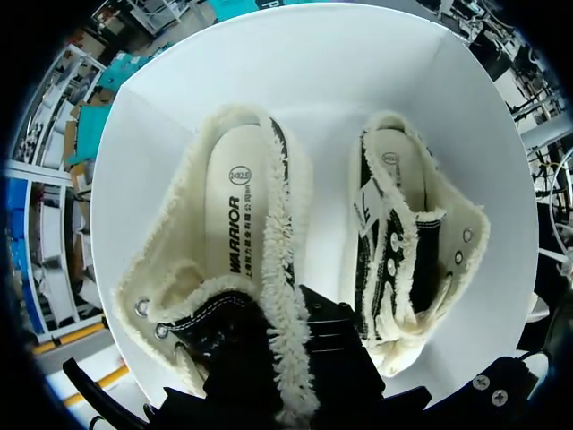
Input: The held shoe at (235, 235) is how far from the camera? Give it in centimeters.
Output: Somewhere near 10.9 cm.
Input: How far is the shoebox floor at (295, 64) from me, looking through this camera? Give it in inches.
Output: Looks like 4.9 in.
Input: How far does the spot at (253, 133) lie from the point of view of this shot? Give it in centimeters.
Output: About 10.9 cm from the camera.
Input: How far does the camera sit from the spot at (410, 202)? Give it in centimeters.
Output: 15.4 cm.
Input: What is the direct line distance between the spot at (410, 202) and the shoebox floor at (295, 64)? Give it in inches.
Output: ~6.5 in
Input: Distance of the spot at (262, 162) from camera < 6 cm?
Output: no
